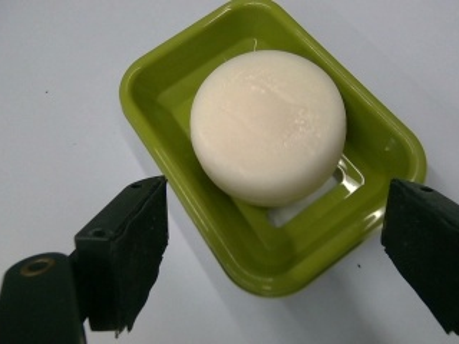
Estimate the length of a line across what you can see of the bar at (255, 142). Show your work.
Actual span ~ 6.2 cm
Endpoints: (206, 175), (337, 88)
Span in the image = sqrt((337 - 206)**2 + (175 - 88)**2) = 157 px
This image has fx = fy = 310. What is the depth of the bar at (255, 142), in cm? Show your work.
Distance from the camera = focal length * actual span / span in the image = 310 * 6.2 / 157 = 12.2 cm
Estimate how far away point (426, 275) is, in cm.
7.8
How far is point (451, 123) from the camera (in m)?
0.159
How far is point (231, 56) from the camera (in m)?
0.171
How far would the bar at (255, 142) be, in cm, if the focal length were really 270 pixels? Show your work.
Distance from the camera = focal length * actual span / span in the image = 270 * 6.2 / 157 = 10.7 cm
